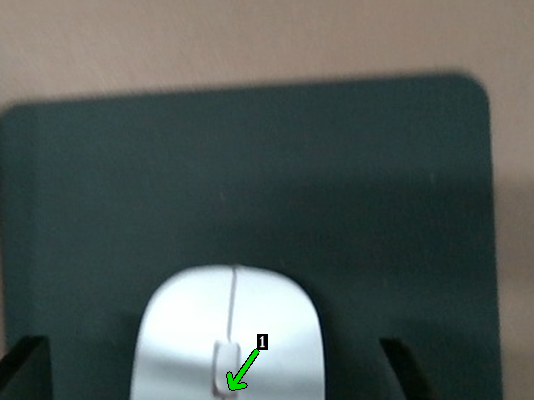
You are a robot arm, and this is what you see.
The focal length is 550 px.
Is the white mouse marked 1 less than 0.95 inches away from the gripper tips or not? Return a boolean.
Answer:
True
